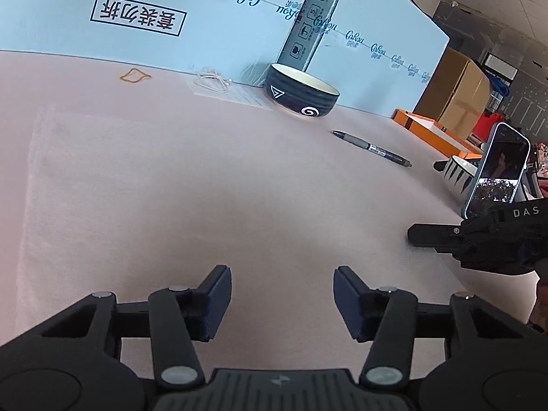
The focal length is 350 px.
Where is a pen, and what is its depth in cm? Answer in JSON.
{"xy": [359, 142], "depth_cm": 49.7}
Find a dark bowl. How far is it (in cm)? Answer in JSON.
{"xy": [291, 88], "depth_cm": 46.7}
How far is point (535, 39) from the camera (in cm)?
424.0
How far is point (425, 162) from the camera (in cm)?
61.5
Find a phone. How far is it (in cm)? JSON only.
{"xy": [501, 166], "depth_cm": 42.3}
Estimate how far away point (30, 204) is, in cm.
15.7
